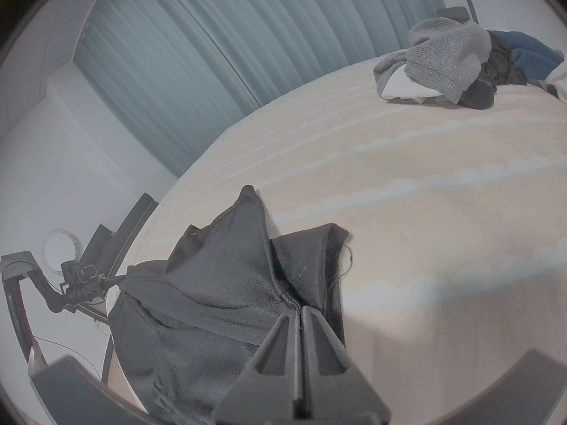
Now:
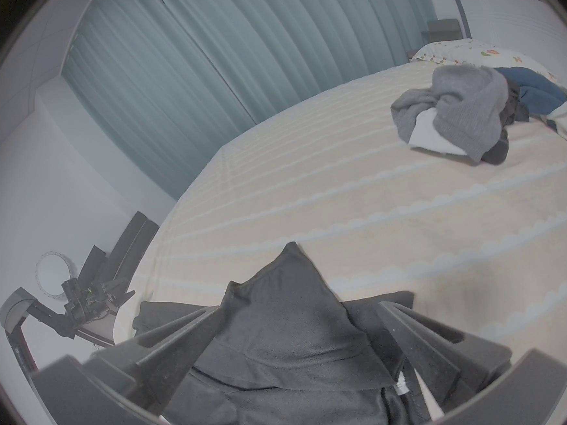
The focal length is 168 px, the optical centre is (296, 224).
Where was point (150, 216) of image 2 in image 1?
[155, 197]
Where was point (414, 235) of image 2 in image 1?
[368, 166]
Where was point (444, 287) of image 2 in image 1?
[398, 216]
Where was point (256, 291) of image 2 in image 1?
[210, 235]
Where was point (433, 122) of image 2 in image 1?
[404, 68]
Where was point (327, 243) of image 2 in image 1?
[280, 184]
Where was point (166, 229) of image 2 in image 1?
[164, 202]
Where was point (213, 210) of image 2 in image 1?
[203, 178]
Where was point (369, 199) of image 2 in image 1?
[330, 144]
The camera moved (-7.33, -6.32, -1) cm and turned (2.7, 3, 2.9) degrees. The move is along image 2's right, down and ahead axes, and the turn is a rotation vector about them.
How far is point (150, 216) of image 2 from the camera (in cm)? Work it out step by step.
Match in image 1: (155, 197)
Lens distortion: too large to triangulate
Depth by eye ≈ 170.4 cm
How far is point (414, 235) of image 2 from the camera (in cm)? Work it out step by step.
Match in image 1: (368, 166)
Lens distortion: too large to triangulate
Depth by eye ≈ 16.4 cm
